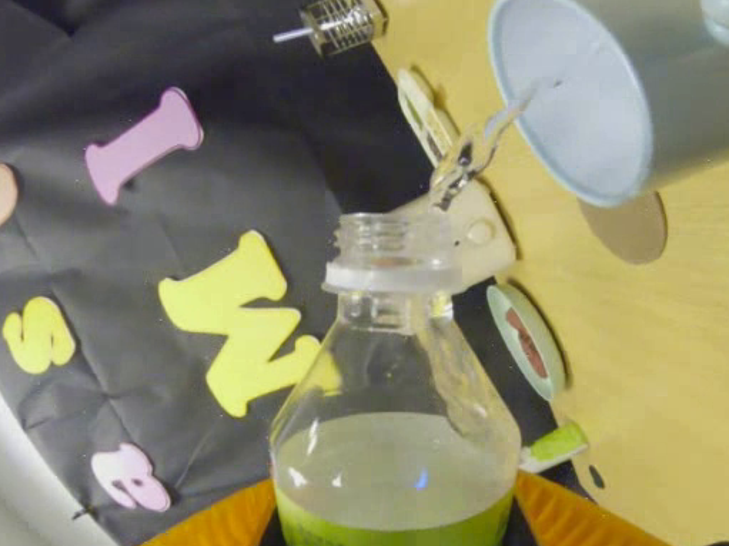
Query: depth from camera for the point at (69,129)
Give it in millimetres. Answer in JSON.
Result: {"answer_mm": 815}
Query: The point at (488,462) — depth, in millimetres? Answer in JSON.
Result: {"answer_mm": 93}
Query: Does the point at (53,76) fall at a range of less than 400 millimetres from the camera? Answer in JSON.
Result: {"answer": false}
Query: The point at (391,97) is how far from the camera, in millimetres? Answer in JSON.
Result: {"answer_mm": 764}
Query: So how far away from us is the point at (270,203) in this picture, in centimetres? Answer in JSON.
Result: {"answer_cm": 83.2}
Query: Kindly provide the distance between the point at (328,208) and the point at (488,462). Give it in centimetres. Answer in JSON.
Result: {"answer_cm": 76.2}
